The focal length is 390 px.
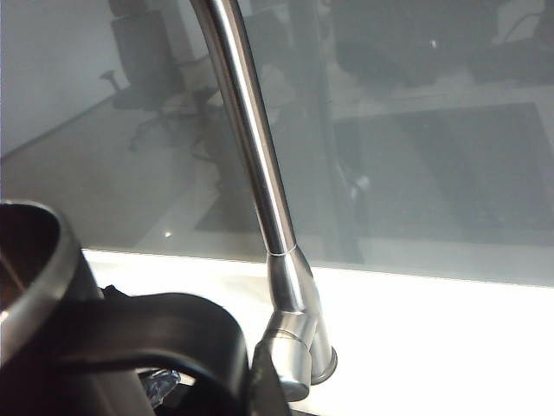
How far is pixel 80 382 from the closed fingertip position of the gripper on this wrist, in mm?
36

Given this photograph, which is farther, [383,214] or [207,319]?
[383,214]

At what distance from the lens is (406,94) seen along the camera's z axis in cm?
28.5

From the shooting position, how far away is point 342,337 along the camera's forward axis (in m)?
0.398

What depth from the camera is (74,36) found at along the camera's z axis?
1.120 feet

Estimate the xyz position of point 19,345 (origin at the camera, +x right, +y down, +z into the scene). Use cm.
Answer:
(-4.5, 2.4, 6.8)

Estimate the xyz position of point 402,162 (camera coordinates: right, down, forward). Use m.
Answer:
(0.096, -0.035, 0.313)

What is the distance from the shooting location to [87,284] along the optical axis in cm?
8.8

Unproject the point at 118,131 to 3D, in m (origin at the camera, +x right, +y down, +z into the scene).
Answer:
(-0.158, -0.073, 0.381)

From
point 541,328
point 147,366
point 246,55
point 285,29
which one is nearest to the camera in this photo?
point 147,366

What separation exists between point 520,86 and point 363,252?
0.187 m

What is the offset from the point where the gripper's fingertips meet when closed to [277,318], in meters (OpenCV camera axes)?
(0.005, 0.054, 0.226)

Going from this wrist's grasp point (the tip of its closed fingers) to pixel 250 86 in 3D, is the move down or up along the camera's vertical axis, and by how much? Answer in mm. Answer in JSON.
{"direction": "up", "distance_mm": 112}

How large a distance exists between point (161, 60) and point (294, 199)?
16.3cm

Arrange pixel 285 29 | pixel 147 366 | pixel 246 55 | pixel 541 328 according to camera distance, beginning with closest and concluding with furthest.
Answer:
pixel 147 366 < pixel 246 55 < pixel 285 29 < pixel 541 328

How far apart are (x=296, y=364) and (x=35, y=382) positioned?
0.246 meters

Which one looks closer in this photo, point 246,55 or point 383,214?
point 246,55

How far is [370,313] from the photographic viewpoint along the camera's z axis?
0.400 m

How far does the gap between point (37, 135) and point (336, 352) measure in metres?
0.383

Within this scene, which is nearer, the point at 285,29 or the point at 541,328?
the point at 285,29

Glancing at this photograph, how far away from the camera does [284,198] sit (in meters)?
0.293

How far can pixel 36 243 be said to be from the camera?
108 mm

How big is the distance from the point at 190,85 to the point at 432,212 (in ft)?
0.745

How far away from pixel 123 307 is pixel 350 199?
0.919 ft

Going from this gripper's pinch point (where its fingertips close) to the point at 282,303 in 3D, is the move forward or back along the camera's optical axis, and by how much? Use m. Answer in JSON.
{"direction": "forward", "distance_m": 0.229}

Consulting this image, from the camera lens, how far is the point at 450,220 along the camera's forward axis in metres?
0.329

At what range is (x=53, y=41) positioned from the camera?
0.351m
